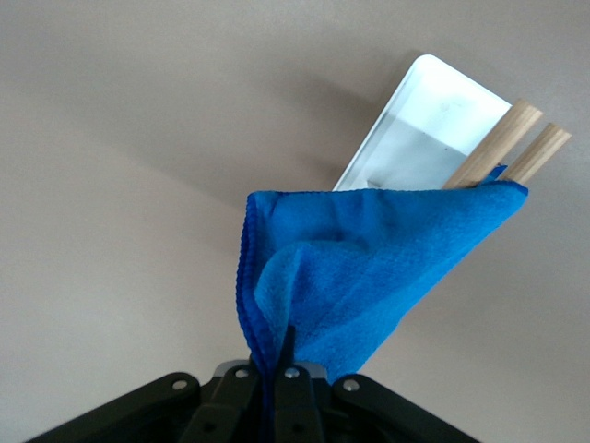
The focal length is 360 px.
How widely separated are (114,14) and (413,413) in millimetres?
355

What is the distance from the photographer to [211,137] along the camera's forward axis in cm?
34.0

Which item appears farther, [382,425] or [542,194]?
[542,194]

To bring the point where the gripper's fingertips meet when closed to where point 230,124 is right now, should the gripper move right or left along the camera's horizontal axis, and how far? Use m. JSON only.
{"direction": "left", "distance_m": 0.052}

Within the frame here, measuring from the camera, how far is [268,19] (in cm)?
29.0

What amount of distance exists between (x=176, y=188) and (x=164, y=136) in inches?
2.15

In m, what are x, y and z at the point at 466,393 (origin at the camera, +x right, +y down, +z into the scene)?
(0.230, 0.229, 0.482)

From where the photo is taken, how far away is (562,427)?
0.500 meters

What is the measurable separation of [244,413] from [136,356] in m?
0.466

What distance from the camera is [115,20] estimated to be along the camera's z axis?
29.9cm

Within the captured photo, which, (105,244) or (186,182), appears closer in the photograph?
(186,182)

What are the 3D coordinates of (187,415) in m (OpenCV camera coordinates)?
(-0.034, 0.058, 0.108)

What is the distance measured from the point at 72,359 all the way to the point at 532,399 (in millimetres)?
642

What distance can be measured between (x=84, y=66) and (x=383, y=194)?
29.0 cm

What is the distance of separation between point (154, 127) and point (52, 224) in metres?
0.179

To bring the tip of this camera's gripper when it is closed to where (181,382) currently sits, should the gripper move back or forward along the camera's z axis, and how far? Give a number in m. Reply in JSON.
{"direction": "back", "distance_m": 0.051}

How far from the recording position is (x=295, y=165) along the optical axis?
13.70 inches

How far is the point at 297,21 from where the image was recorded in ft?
0.950

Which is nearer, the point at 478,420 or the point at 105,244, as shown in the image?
the point at 105,244

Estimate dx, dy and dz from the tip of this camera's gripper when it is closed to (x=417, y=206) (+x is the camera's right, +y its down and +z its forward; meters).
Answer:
(0.080, -0.073, 0.045)

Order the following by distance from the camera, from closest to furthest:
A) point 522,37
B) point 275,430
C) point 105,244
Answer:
point 275,430
point 522,37
point 105,244

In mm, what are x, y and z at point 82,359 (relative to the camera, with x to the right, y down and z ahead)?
(-308, 192, 507)

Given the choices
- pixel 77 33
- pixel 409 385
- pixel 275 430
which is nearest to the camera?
pixel 275 430

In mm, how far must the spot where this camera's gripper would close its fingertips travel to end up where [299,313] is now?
25

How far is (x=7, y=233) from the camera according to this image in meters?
0.410

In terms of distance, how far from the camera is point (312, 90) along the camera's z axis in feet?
1.031

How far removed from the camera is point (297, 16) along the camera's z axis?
288mm
